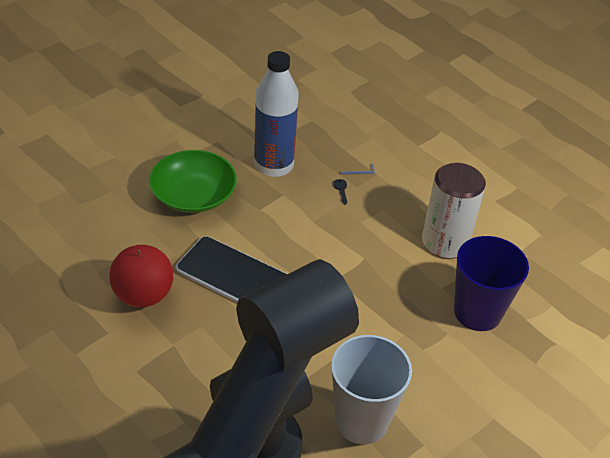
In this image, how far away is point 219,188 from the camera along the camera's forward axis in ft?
4.391

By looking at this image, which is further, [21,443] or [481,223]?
[481,223]

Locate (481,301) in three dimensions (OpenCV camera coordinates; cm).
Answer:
(21.4, 8.8, 114.2)

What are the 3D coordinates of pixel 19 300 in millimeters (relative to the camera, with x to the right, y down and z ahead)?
(-360, 90, 1187)

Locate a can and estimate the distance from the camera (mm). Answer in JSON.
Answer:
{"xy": [452, 208], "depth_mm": 1208}

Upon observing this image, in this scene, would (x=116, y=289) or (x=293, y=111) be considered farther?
(x=293, y=111)

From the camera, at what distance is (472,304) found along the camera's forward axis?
115.6 centimetres

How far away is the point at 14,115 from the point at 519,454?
0.886m

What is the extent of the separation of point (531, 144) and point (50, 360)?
2.582ft

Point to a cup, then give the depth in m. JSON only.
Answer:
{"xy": [368, 378], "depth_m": 1.087}

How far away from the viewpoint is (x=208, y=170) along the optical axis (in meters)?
1.358

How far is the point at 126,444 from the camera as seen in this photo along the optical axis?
1.055 metres

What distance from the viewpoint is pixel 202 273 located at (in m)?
1.224

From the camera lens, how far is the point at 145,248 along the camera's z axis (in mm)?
1165

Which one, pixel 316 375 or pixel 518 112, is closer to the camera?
pixel 316 375

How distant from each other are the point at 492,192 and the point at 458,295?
0.258 metres

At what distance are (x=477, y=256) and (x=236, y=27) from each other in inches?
26.40

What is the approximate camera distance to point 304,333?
77.9 cm

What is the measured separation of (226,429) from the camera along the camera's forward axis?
0.785 metres
